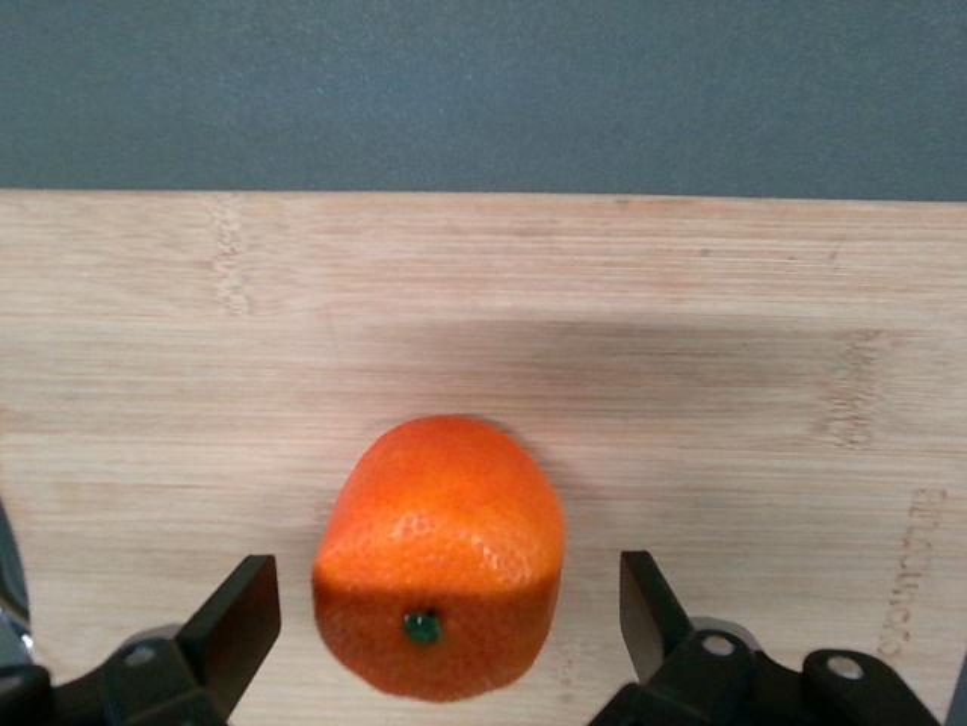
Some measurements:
### What's the hand-relative offset to the orange @ (441,552) in cm?
left 0.0cm / up 2.4cm / back 3.0cm

### How far laterally do the gripper fingers have to travel to be aligned with the wooden cutting board @ (730,377) in cm?
right 8.2cm

### What's the distance from my viewpoint to the wooden cutting board @ (730,377) in cm?
17.2cm

